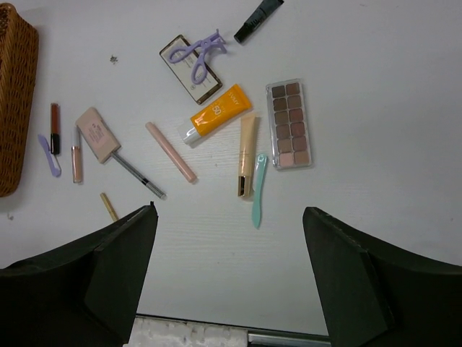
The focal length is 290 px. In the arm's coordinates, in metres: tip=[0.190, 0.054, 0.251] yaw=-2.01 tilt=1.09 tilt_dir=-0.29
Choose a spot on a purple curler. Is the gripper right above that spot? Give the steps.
Purple curler: at (205, 45)
Spot straight below the gripper: (283, 224)
Offset right in the image ≈ -0.109 m
Offset up in the image ≈ 0.285 m
Image right, in the arm's axes = (cos(yaw), sin(yaw)) = (cos(-2.01), sin(-2.01)) = (-0.425, -0.905)
Image up, in the arm's axes = (-sin(yaw), cos(yaw)) = (0.905, -0.425)
Move = offset right × image right + offset up × image up = -0.109 × (-0.425, -0.905) + 0.285 × (0.905, -0.425) = (0.304, -0.022) m
New position = tip + move = (0.190, 0.054) + (0.304, -0.022) = (0.494, 0.032) m
Length of the move = √(0.304² + (-0.022)²) = 0.305 m
Lined up (within 0.02 m)? 0.305 ≥ 0.02, so no
